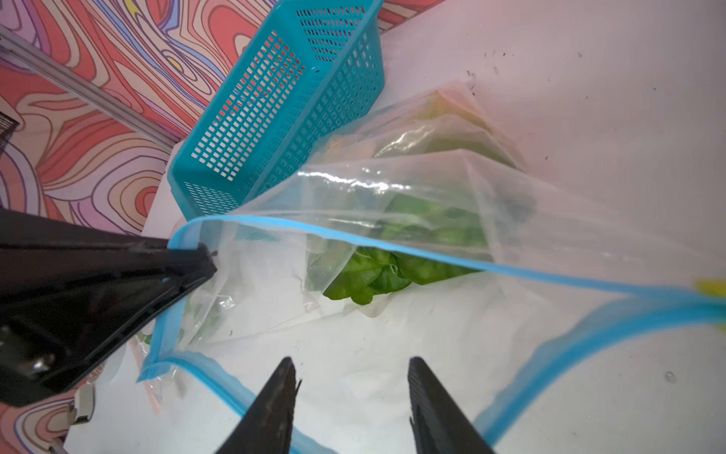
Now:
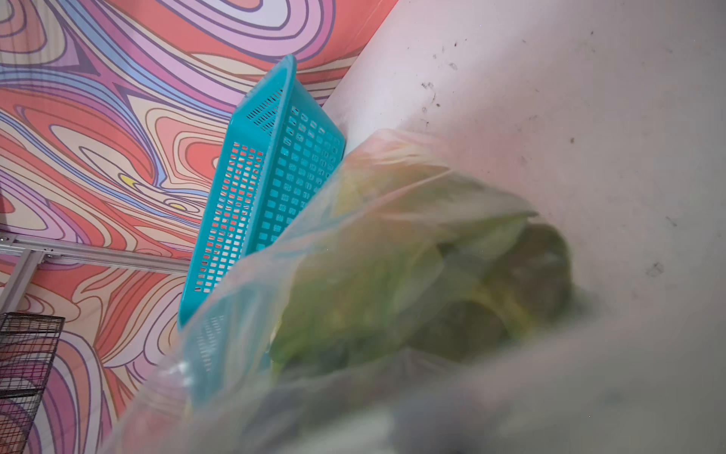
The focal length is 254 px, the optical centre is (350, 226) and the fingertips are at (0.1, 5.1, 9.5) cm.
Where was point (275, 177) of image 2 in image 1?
[330, 86]
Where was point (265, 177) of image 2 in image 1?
[325, 84]
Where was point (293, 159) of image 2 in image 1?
[347, 79]
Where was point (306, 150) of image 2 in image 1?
[357, 76]
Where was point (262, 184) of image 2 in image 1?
[320, 88]
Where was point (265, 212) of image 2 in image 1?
[312, 113]
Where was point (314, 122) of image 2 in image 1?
[370, 55]
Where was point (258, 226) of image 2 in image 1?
[304, 122]
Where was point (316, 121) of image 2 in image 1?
[372, 56]
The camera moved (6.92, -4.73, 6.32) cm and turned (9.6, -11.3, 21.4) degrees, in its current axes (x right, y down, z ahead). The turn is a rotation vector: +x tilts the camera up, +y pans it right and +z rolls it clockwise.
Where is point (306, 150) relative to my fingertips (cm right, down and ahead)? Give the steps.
Same point in image 1: (357, 76)
Lens distortion: small, but non-square pixels can throw off triangulation
Depth: about 29.2 cm
Right of the camera: about -5.1 cm
Down from the camera: about -8.1 cm
From the fingertips = (right, down, depth) - fingertips = (-5.1, -8.1, 29.2) - (0.1, 5.1, 9.5) = (-5.2, -13.2, 19.7) cm
Between the fingers? no
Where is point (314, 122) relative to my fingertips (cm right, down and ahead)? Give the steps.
Same point in image 1: (370, 55)
Lens distortion: small, but non-square pixels can throw off triangulation
Depth: about 29.5 cm
Right of the camera: about -4.3 cm
Down from the camera: about -11.3 cm
From the fingertips = (right, down, depth) - fingertips = (-4.3, -11.3, 29.5) - (0.1, 5.1, 9.5) = (-4.4, -16.4, 20.0) cm
Between the fingers? no
